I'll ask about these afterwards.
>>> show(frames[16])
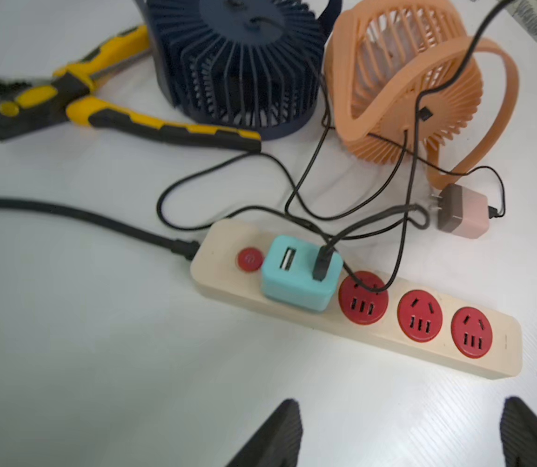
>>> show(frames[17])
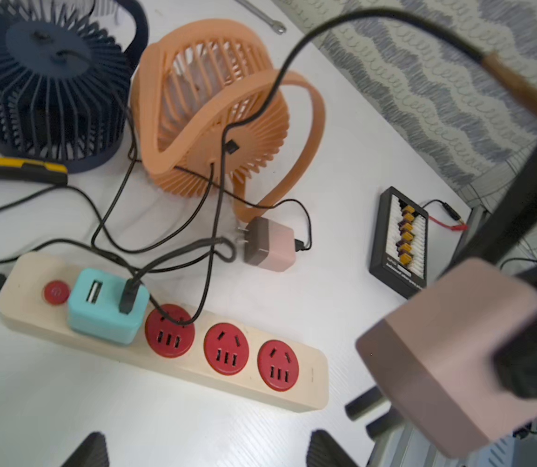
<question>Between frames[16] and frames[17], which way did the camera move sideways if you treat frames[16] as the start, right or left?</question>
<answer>right</answer>
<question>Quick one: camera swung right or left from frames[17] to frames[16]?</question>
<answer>left</answer>
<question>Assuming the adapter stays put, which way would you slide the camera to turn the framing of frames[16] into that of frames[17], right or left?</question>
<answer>right</answer>
